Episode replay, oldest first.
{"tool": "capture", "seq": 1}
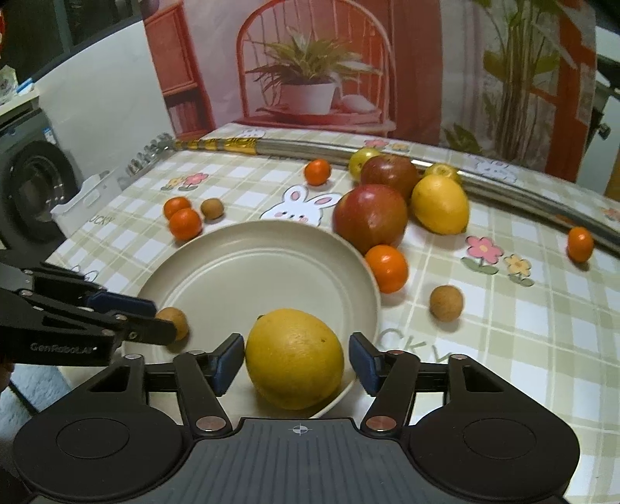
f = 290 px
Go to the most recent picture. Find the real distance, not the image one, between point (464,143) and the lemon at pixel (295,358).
approximately 68.3 cm
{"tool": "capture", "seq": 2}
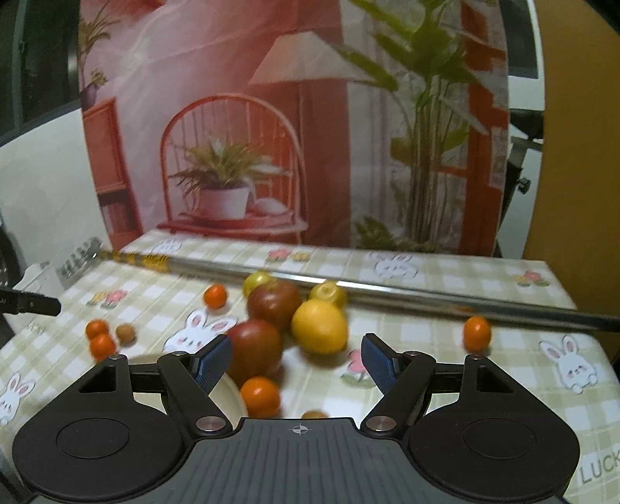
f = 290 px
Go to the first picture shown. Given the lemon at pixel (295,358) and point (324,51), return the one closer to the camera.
the lemon at pixel (295,358)
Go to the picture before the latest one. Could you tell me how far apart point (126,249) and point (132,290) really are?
approximately 8.4 cm
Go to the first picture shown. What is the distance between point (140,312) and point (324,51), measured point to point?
approximately 66.8 cm
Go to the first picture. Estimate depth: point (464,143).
approximately 55.7 cm
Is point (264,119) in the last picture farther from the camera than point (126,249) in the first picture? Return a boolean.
true
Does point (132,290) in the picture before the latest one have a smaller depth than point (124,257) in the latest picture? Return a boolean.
true
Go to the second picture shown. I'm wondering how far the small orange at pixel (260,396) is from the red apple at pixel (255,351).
approximately 4.3 cm
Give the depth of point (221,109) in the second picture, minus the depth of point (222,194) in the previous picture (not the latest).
23.4 cm
